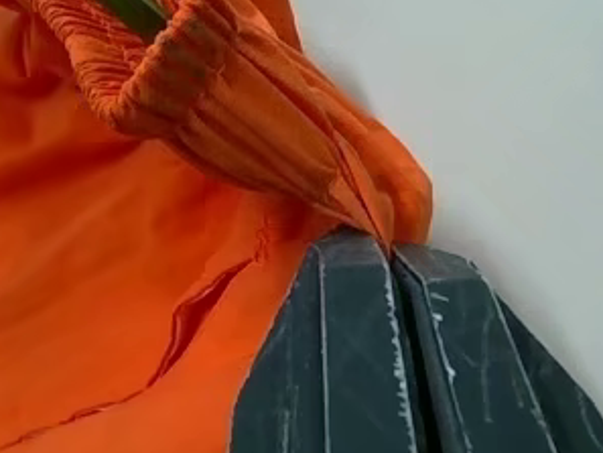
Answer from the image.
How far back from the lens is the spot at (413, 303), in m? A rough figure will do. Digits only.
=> 0.07
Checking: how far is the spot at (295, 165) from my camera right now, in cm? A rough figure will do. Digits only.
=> 10
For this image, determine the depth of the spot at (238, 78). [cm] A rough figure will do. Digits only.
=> 10
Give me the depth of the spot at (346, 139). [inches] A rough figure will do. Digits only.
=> 4
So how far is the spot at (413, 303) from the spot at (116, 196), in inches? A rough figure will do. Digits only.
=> 6
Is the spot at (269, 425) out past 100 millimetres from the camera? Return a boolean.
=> false
